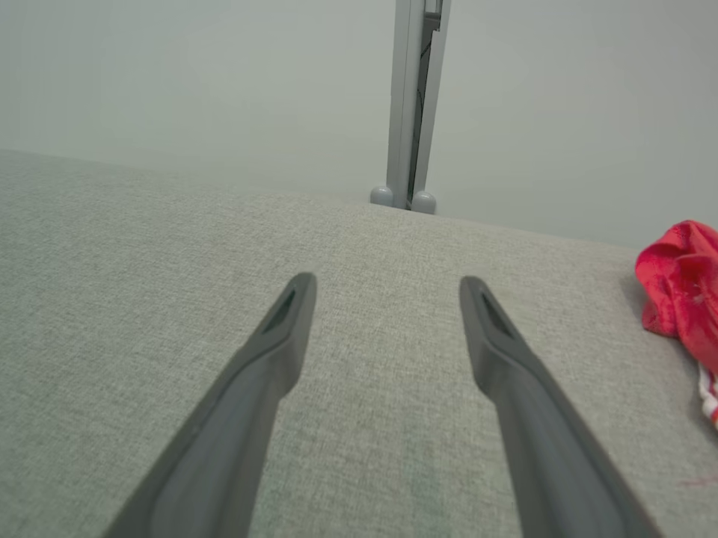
Based on this photo, what's the distance between the grey post located at [408, 104] and point [366, 437] (cm)?

48 centimetres

Based on this photo, what's the distance between point [585, 358] and point [324, 159] (cm)?

51 centimetres

Based on this photo, what's the distance between point [430, 384] and point [624, 332] (cm)?

12 centimetres

Based on this photo, what's the distance between point [565, 171] and point [465, 462] (cm)?

49 centimetres

What's the distance from my viewpoint to the grey post located at [408, 104] (cm)?

51 centimetres

